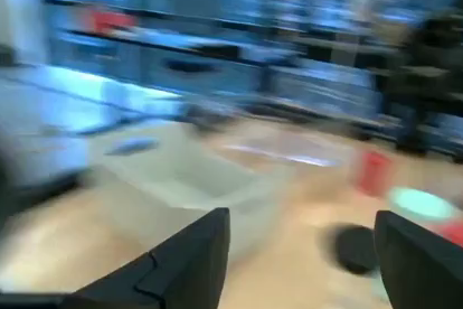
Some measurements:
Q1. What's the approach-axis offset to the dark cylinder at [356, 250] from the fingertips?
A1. Approx. 241 mm.

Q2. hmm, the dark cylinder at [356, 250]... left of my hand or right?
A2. That's right.

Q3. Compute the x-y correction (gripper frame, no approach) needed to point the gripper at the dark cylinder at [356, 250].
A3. Move 86 mm to the right and 170 mm down.

